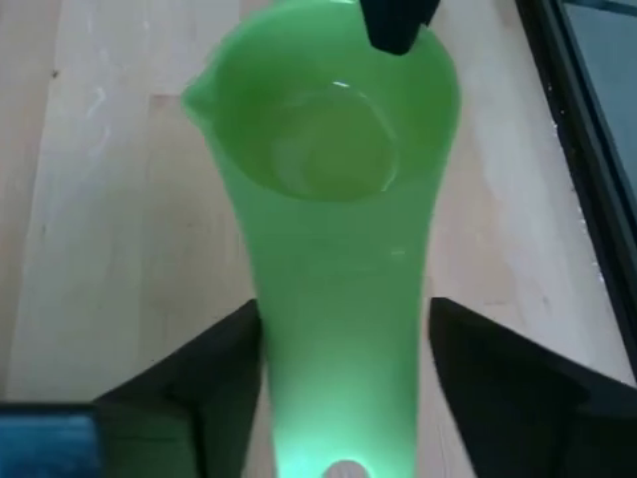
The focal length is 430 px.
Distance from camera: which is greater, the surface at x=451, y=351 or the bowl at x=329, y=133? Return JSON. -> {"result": "bowl at x=329, y=133"}
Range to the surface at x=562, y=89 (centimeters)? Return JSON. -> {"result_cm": 27.9}
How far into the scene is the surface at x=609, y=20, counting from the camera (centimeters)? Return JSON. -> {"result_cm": 181.3}
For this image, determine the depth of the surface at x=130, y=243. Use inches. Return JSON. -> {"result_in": 7.3}
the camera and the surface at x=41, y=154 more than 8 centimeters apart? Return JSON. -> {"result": true}
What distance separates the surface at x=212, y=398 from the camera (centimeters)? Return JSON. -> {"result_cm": 6.4}
